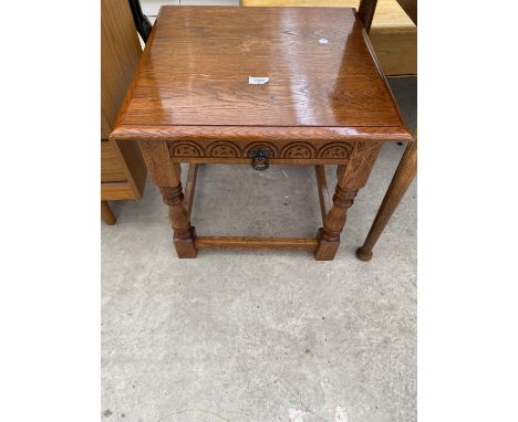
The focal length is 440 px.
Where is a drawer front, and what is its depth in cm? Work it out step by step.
Location: (269, 147)
Endpoints: (169, 149), (349, 154)
Size in pixels = √((349 - 169)² + (154 - 149)²) = 180 px
Physical size ≈ 34.6 cm
Depth = focal length · physical size / size in pixels = 440 · 34.6 / 180 = 84.6 cm
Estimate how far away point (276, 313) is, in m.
1.088
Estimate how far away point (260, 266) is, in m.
1.172
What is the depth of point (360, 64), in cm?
91.0
